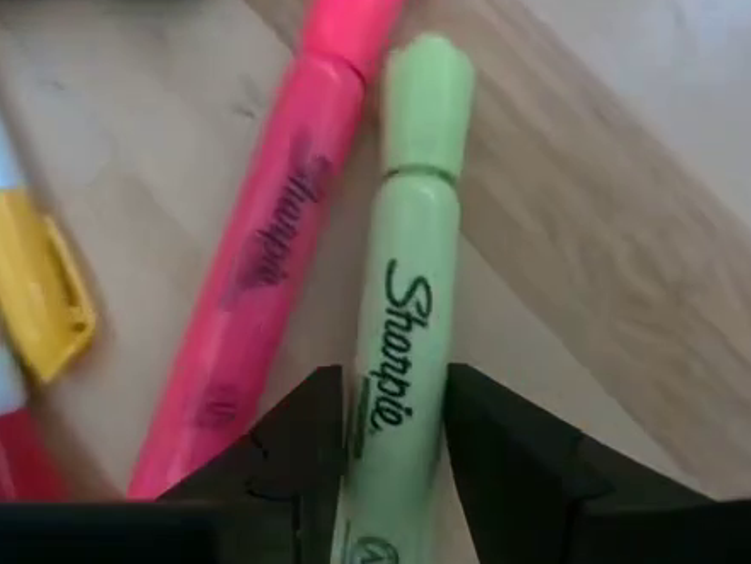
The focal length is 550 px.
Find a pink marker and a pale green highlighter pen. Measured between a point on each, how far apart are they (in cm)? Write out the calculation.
Pink marker: pixel (205, 413), depth ≈ 9.9 cm
Pale green highlighter pen: pixel (384, 539), depth ≈ 9.4 cm
Gap in the image plane ≈ 3.8 cm
Depth gap = 9.9 − 9.4 = 0.5 cm
Total distance = √(gap in the image plane² + depth gap²) = √(3.8² + 0.5²) = 3.8 cm
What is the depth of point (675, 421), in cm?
11.2
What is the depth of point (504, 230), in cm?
11.6
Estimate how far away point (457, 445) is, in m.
0.096
